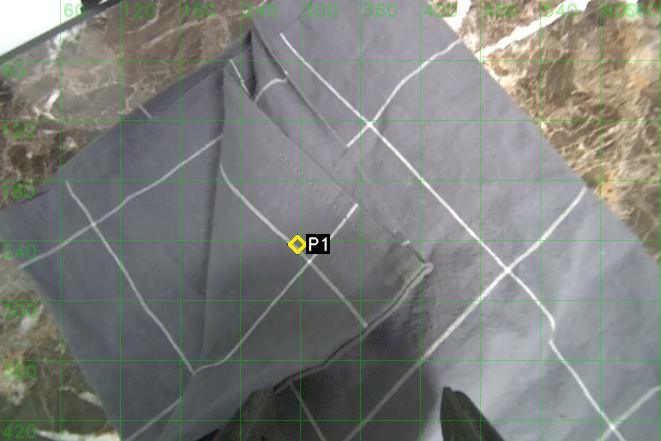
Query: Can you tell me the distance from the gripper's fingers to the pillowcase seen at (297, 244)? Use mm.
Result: 65
